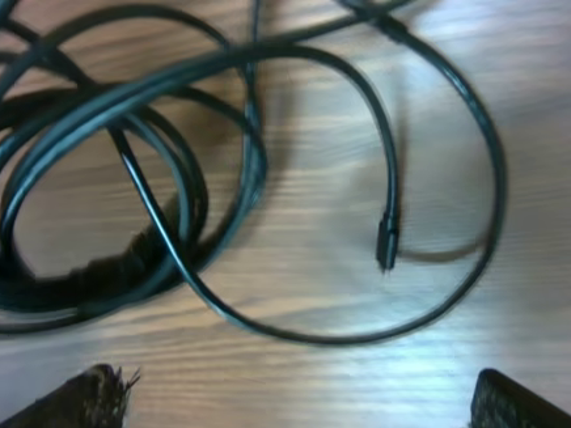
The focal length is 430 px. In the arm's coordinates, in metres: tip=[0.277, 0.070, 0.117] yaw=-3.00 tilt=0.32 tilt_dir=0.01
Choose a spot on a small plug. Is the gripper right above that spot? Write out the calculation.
Small plug: at (388, 229)
Going straight down, the gripper lands at: (387, 212)
Error right in the image ≈ 0.001 m
Error up in the image ≈ -0.009 m
Image right, in the arm's axes = (cos(yaw), sin(yaw)) = (cos(-3.00), sin(-3.00)) = (-0.990, -0.141)
Image up, in the arm's axes = (-sin(yaw), cos(yaw)) = (0.141, -0.990)
Move = error right × image right + error up × image up = 0.001 × (-0.990, -0.141) + (-0.009) × (0.141, -0.990) = (-0.002, 0.009) m
Target = tip + move = (0.277, 0.070) + (-0.002, 0.009) = (0.275, 0.079) m
Distance to move = √((-0.002)² + 0.009²) = 0.009 m
Lined up (within 0.02 m)? 0.009 < 0.02, so yes
